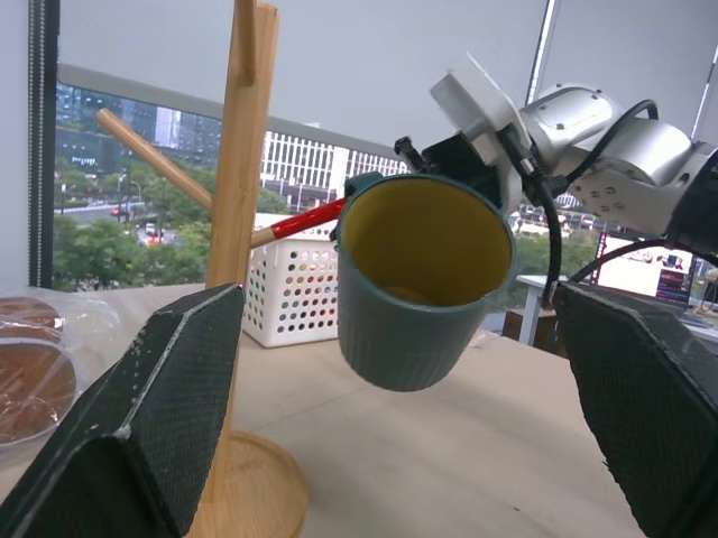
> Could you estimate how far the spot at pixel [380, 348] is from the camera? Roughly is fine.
roughly 20 centimetres
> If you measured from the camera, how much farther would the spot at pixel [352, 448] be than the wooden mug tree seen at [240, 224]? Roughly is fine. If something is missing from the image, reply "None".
roughly 13 centimetres
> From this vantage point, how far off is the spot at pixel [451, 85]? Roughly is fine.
roughly 21 centimetres
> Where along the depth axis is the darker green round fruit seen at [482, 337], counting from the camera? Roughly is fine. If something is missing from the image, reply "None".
None
